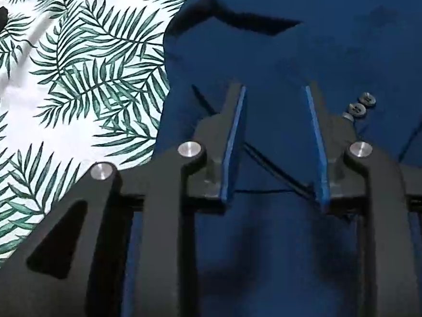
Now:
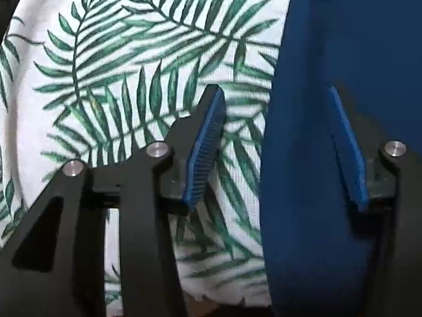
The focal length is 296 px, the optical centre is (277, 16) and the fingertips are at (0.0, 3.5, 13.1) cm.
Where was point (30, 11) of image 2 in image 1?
out of view
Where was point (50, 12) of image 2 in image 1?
out of view
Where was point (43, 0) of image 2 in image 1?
out of view
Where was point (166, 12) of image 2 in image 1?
[40, 202]
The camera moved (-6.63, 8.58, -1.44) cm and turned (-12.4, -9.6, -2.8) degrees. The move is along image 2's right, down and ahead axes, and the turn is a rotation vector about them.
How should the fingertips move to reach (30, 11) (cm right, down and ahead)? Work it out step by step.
In image 1: out of view, so can't triangulate
Depth by eye ≈ 15.3 cm
Right of the camera ≈ -17.3 cm
Down from the camera ≈ -0.3 cm
From the fingertips = (right, down, depth) − fingertips = (-17.3, -0.3, 15.3) − (0.0, 3.5, 13.1) = (-17.3, -3.8, 2.2) cm
Would the fingertips close on that exact spot? no
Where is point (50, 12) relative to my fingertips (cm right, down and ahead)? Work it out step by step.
In image 1: out of view, so can't triangulate
Depth by eye ≈ 16.8 cm
Right of the camera ≈ -16.6 cm
Down from the camera ≈ -0.3 cm
From the fingertips = (right, down, depth) − fingertips = (-16.6, -0.3, 16.8) − (0.0, 3.5, 13.1) = (-16.6, -3.8, 3.7) cm
Would the fingertips close on that exact spot? no
